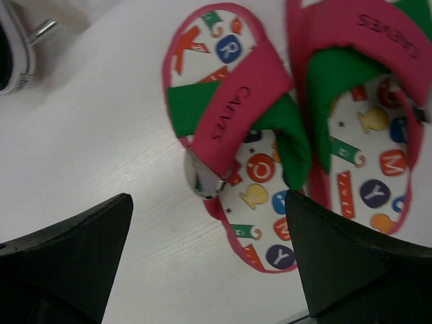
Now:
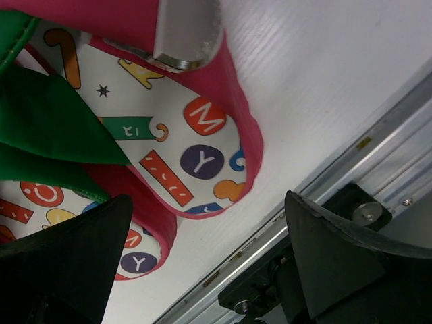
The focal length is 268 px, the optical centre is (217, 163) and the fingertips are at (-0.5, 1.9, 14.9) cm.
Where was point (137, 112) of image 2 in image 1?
[352, 143]
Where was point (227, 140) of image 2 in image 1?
[398, 184]
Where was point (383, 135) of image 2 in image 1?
out of view
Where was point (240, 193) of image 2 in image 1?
[389, 229]
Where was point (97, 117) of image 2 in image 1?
[329, 136]
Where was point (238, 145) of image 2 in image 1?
[404, 192]
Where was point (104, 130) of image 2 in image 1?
[327, 146]
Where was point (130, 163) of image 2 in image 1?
[330, 173]
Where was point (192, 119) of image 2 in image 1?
[383, 161]
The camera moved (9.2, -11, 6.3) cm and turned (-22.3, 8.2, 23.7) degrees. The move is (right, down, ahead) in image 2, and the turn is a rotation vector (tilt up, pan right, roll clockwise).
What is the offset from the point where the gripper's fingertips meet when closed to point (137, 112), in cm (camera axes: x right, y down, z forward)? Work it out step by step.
Match in image 1: (352, 143)
Lens distortion: small
Corrected for the turn = (352, 143) rotated by (22.3, -8.2, -23.7) degrees = (280, -16)
Parallax in x = 280 - 137 = 143 px
Pixels from centre = 280 - 217 = 63 px
Depth = (focal length * move right - pixels from centre * move ahead) / parallax = (268 * 9.2 - 63 * 6.3) / 143 = (2465.6 - 396.9) / 143 = 2068.7 / 143 = 14.5 cm
Right of the camera = (x - centre x) * depth / focal length = (137 - 217) * 14.5 / 268 = -4.3 cm
Down from the camera = (y - centre y) * depth / focal length = (112 - 163) * 14.5 / 268 = -2.8 cm
From the fingertips = (right, down, depth) - fingertips = (-4.3, -2.8, 14.5) - (-0.5, 1.9, 14.9) = (-3.8, -4.7, -0.4) cm
Would closing now pinch that exact spot? no
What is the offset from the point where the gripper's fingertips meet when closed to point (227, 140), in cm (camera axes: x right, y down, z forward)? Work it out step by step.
Match in image 1: (398, 184)
Lens distortion: small
Corrected for the turn = (398, 184) rotated by (22.3, -8.2, -23.7) degrees = (333, 12)
Parallax in y = 12 - 140 = -128 px
Pixels from centre = 12 - 163 = -151 px
Depth = (focal length * move down - pixels from centre * move ahead) / parallax = (268 * (-11) - (-151) * 6.3) / (-128) = (-2948 - (-951.3)) / (-128) = -1996.7 / (-128) = 15.6 cm
Right of the camera = (x - centre x) * depth / focal length = (227 - 217) * 15.6 / 268 = 0.6 cm
Down from the camera = (y - centre y) * depth / focal length = (140 - 163) * 15.6 / 268 = -1.3 cm
From the fingertips = (right, down, depth) - fingertips = (0.6, -1.3, 15.6) - (-0.5, 1.9, 14.9) = (1.1, -3.2, 0.7) cm
Would closing now pinch that exact spot? no
